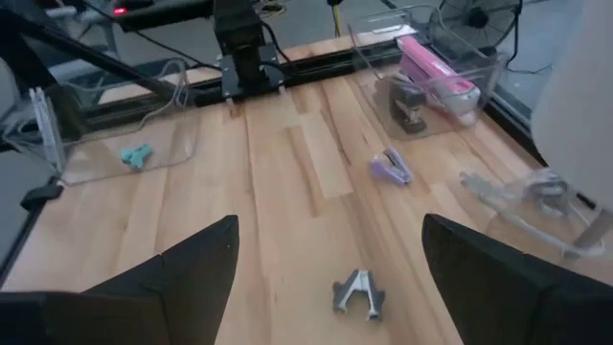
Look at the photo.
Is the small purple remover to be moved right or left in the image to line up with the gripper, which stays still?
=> left
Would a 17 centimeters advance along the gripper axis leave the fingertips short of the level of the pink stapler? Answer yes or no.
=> yes
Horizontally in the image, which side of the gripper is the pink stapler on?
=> right
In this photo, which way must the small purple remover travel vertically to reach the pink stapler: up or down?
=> up
